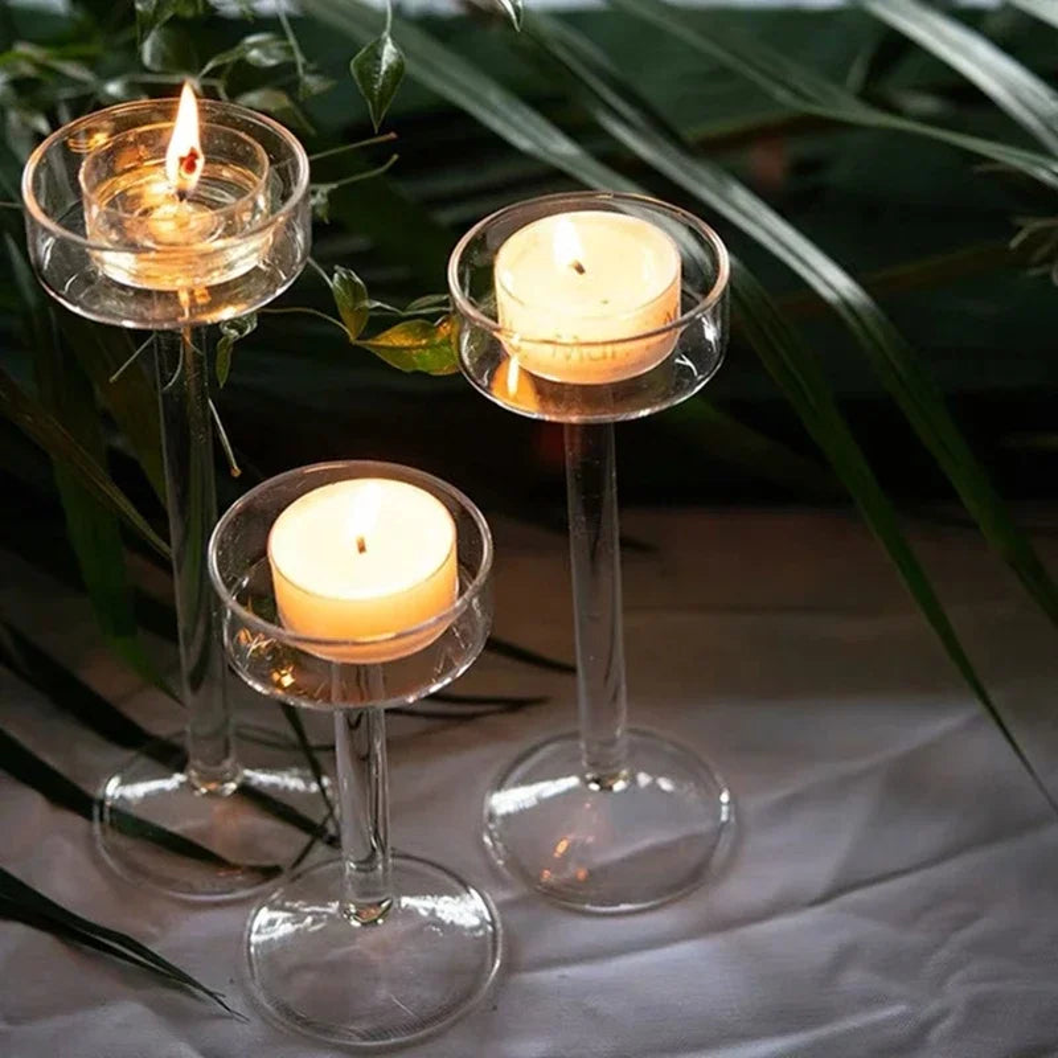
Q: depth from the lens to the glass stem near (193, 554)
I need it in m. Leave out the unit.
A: 0.679
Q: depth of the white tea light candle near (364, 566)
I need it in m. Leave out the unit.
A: 0.621
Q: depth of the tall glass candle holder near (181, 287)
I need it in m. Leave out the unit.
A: 0.618
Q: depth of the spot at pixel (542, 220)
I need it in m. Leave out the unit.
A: 0.657
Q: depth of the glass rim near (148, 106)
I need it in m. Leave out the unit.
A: 0.655
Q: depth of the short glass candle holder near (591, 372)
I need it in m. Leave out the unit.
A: 0.621
